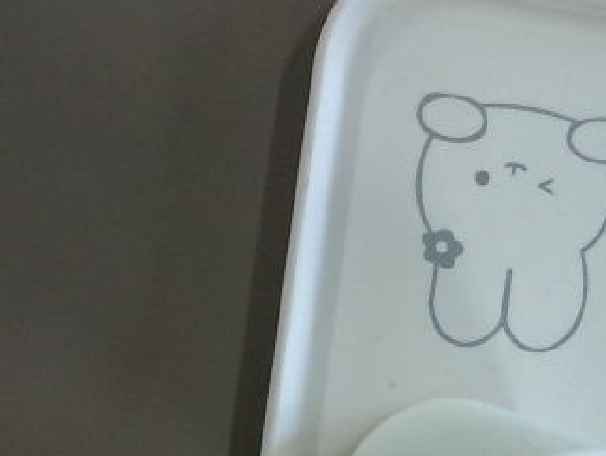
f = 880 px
The real-world distance between the spot at pixel (x=467, y=161) and the spot at pixel (x=469, y=353) is approximately 49 mm.
The estimated depth of the spot at pixel (x=469, y=353) from the camera is 226 mm.
The z-distance from the camera to the spot at pixel (x=294, y=183) is 219 mm.
In this image, the depth of the spot at pixel (x=290, y=46) is roughly 217 mm.
The actual distance between the spot at pixel (x=294, y=183) and the spot at pixel (x=111, y=302) is close to 53 mm.
In camera coordinates, the spot at pixel (x=196, y=10) has a depth of 214 mm.
The spot at pixel (x=130, y=140) appears at a camera distance of 213 mm.
A string stretched from the spot at pixel (x=290, y=46) to the spot at pixel (x=130, y=140) would measure 46 mm.
